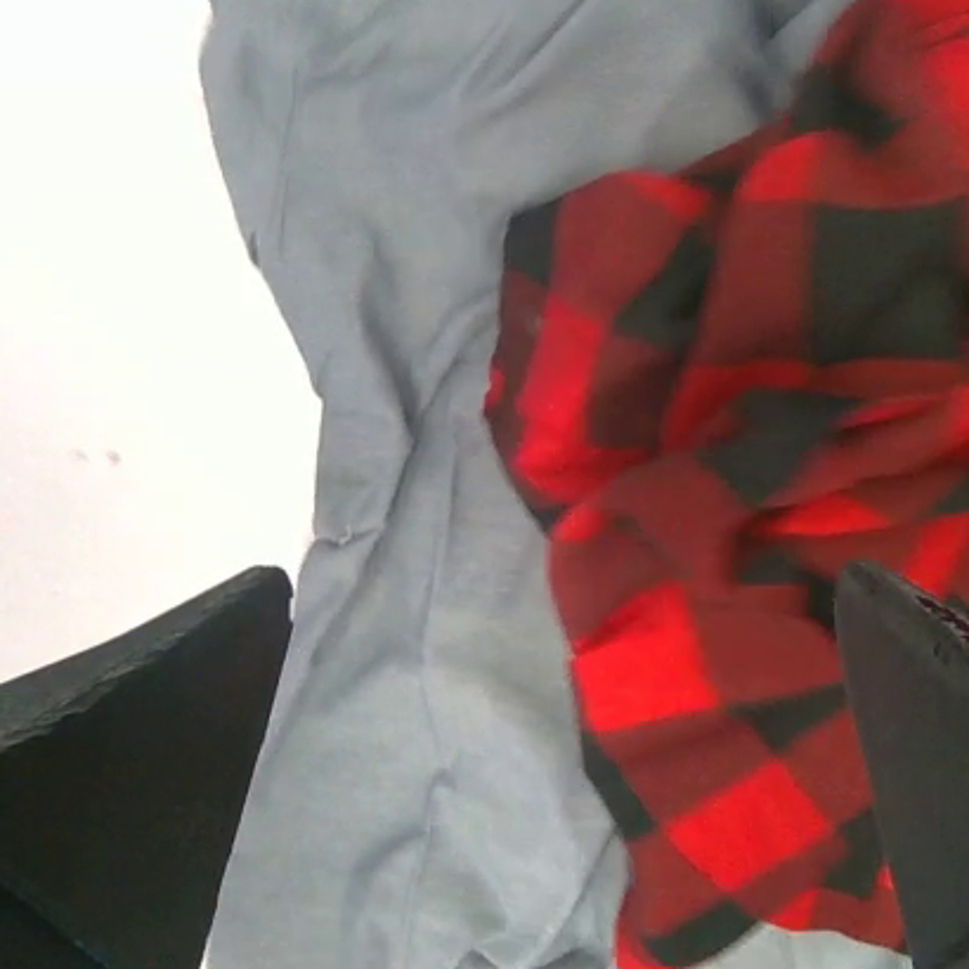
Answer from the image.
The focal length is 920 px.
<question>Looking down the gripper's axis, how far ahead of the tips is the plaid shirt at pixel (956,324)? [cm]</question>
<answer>8.3 centimeters</answer>
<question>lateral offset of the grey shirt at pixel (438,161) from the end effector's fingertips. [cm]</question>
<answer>left by 4.4 centimeters</answer>
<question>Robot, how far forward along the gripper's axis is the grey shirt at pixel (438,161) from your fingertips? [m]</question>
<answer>0.170 meters</answer>
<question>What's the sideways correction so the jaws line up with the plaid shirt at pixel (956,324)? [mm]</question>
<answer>right by 91 millimeters</answer>
